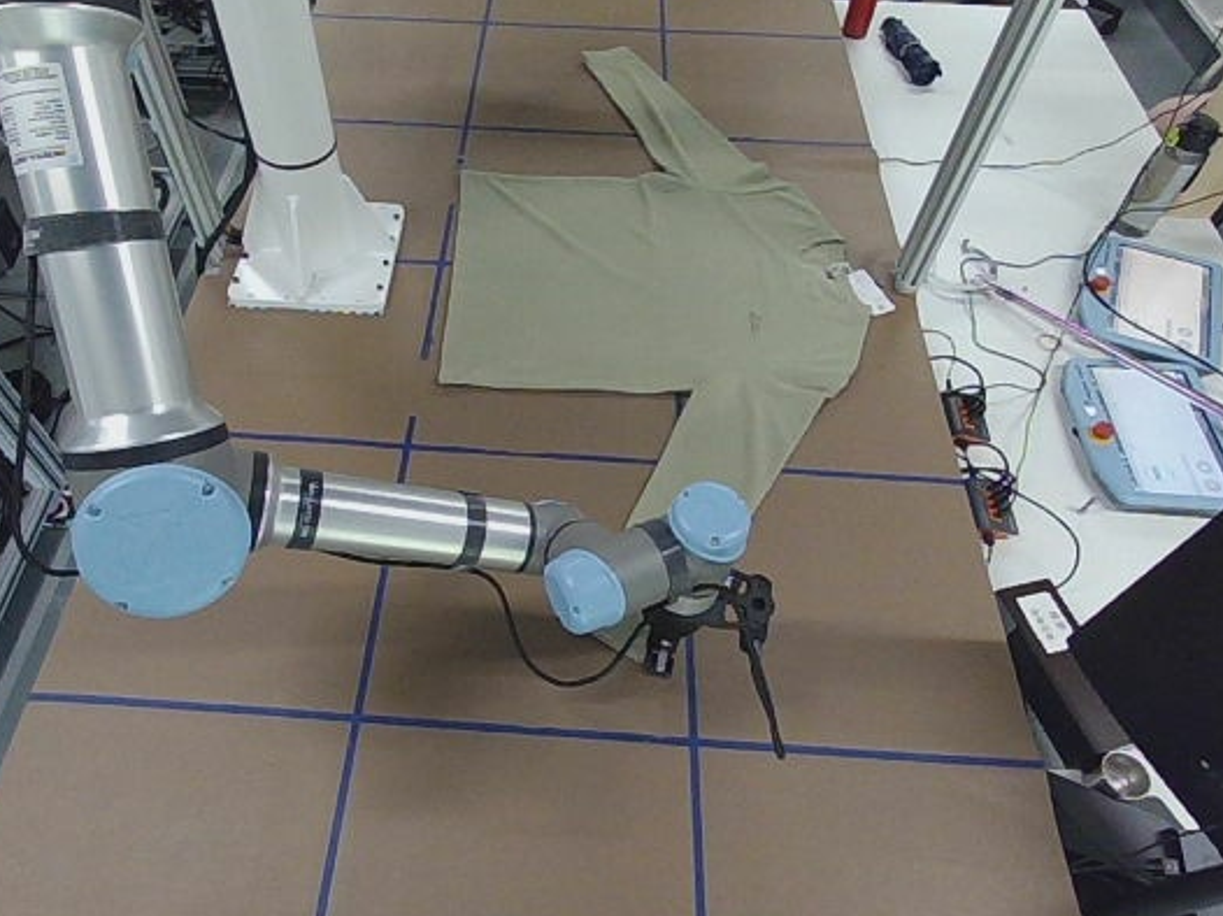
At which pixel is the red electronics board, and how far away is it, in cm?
(963, 410), 137.8 cm
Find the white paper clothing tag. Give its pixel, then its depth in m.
(866, 287), 1.445 m
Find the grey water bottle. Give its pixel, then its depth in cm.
(1186, 145), 154.7 cm
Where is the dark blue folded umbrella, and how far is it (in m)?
(900, 40), 2.045 m
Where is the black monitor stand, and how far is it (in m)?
(1145, 884), 0.974 m
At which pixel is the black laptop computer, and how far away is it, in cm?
(1168, 663), 88.3 cm
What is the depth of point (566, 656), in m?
1.06
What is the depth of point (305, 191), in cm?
130.6
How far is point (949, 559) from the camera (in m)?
1.15
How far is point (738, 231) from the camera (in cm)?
150.5
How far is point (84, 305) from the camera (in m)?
0.58
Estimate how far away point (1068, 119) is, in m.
1.92
